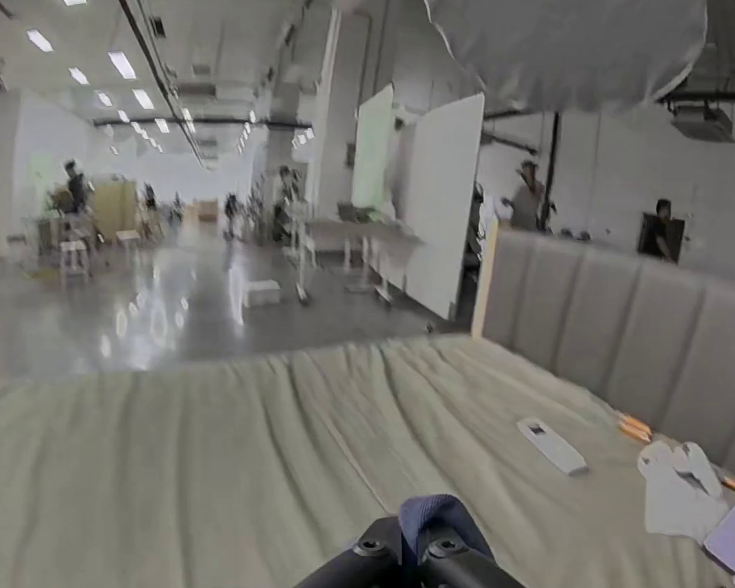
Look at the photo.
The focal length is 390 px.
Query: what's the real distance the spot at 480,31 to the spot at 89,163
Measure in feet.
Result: It comes to 25.4 ft.
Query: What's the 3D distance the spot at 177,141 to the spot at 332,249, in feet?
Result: They're about 13.1 ft apart.
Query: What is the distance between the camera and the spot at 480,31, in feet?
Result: The camera is 3.3 ft from the spot at 480,31.
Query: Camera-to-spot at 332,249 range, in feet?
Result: I'd estimate 18.8 ft.
